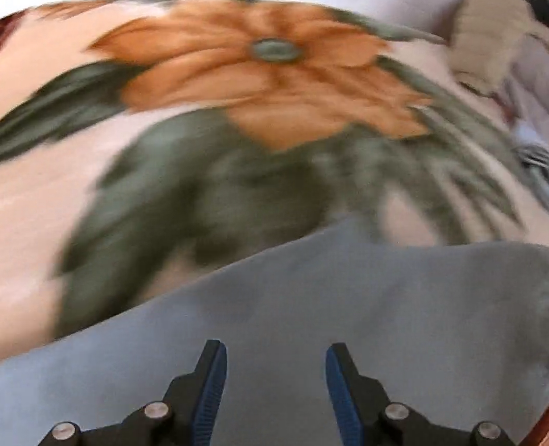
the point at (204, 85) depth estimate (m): 0.33
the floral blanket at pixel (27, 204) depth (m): 0.18
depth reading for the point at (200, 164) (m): 0.23
